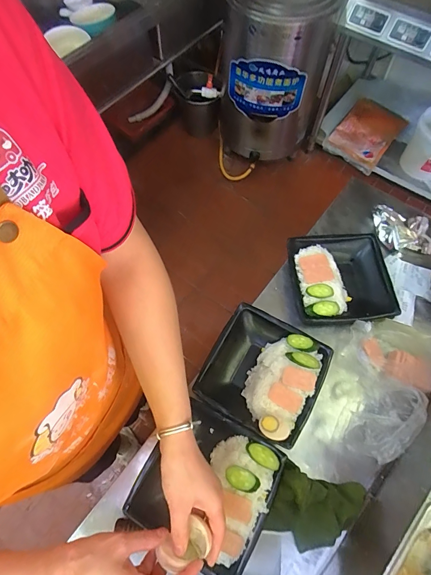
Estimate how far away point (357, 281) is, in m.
0.725
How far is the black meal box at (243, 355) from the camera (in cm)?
66.3
